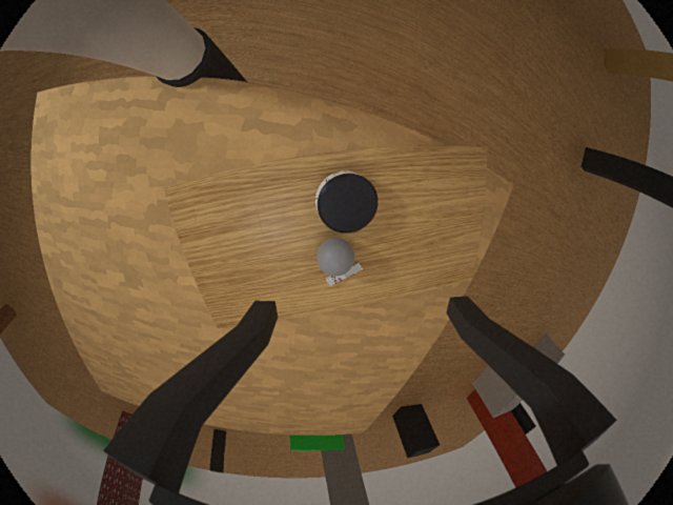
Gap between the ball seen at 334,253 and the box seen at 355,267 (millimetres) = 18
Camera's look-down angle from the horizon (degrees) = 62
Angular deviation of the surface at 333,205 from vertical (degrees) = 90
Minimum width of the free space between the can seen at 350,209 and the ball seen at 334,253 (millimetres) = 11
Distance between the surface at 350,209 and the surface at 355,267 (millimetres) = 111
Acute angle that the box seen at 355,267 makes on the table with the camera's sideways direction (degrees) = 27
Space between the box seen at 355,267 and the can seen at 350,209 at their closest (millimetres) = 65
